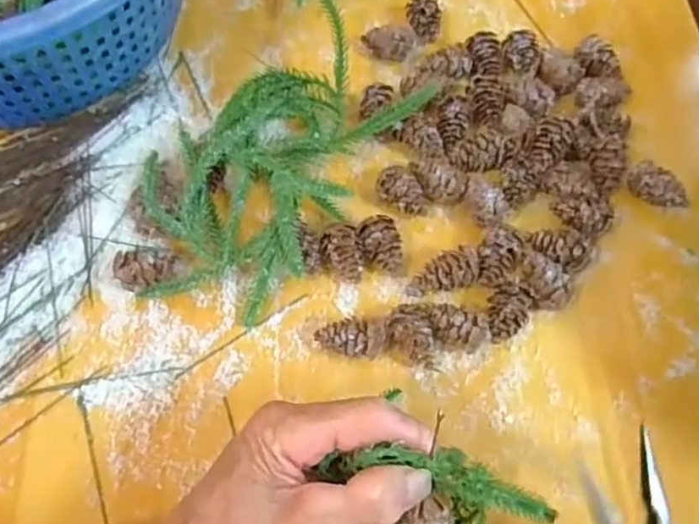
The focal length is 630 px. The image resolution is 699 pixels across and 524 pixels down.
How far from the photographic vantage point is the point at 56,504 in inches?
12.20

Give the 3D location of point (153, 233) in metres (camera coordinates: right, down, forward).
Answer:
(-0.112, -0.016, 0.362)

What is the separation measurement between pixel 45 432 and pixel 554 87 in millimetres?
363

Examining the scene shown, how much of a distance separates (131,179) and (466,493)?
0.259 m

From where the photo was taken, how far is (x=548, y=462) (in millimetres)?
318

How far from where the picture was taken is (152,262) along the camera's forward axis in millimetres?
344

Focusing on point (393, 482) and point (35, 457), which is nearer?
point (393, 482)

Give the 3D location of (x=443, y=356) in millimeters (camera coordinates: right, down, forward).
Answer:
(50, 51, 341)

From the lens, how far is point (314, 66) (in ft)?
1.424

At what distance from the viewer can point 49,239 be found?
1.191ft

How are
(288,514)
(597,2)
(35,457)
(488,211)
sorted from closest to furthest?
(288,514) → (35,457) → (488,211) → (597,2)

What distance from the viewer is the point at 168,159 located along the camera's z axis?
0.393 meters

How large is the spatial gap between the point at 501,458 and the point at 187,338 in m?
0.176

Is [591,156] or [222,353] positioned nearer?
[222,353]

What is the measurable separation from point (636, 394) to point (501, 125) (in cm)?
17.6

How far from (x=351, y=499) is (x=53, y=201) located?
255mm

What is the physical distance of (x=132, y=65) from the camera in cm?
39.3

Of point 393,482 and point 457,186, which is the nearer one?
point 393,482

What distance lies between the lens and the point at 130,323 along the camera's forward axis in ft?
1.137

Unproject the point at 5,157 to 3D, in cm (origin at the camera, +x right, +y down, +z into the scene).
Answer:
(-21.4, -6.5, 39.4)

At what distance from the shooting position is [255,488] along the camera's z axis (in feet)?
0.788

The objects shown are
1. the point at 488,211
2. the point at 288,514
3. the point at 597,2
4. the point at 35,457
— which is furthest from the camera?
the point at 597,2

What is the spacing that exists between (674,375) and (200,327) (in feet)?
0.842
